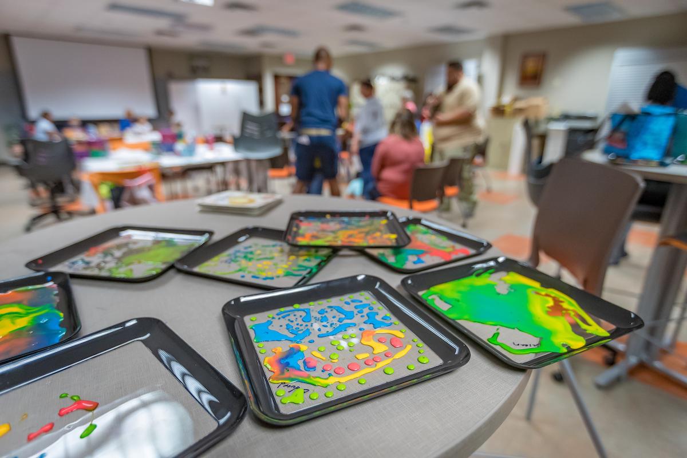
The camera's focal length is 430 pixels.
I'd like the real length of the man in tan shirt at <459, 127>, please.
1.69 meters
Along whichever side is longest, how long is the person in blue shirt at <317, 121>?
1.41 meters
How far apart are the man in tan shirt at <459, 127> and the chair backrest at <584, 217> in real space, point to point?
3.06 meters
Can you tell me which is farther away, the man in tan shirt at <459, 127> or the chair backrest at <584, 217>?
the man in tan shirt
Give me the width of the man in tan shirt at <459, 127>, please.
0.53 meters
